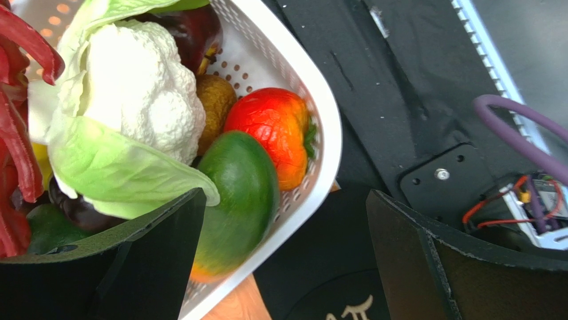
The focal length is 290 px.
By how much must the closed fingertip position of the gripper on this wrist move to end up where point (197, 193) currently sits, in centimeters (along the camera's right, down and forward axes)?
(-4.2, -0.4, -1.3)

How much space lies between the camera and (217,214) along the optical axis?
157 mm

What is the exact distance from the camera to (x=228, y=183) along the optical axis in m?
0.158

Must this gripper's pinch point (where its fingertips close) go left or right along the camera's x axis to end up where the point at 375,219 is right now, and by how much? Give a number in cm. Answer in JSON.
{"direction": "right", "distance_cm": 4.2}

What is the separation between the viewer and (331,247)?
27.3 centimetres

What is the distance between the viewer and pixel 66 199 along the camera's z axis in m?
0.203

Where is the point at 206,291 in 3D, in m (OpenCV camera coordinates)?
(-0.063, 0.099, 0.221)

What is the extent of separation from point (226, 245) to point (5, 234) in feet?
0.348

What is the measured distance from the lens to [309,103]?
0.196 m

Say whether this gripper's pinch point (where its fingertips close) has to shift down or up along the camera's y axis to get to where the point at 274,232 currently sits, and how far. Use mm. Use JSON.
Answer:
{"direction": "down", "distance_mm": 29}

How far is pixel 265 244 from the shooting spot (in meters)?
0.200

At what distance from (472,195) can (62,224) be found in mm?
338

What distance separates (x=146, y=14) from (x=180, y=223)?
12.8 centimetres

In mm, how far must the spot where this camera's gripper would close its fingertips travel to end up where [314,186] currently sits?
43

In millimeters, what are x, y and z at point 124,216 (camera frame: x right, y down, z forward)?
(-79, 26, 138)

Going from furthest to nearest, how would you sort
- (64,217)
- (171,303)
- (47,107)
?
(64,217) > (47,107) > (171,303)

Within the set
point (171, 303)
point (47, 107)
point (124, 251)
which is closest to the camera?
point (124, 251)

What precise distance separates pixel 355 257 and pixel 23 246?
0.783 feet

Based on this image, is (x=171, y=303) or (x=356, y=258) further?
(x=356, y=258)

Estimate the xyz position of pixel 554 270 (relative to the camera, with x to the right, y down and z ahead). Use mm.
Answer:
(43, 17, 46)

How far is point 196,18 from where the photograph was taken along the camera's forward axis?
0.193 metres

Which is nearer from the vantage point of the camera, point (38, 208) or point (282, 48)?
point (282, 48)

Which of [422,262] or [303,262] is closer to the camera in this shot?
[422,262]

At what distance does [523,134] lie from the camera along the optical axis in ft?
0.782

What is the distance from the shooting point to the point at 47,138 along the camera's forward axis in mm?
127

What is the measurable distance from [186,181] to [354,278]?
0.186m

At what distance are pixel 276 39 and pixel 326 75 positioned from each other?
93 millimetres
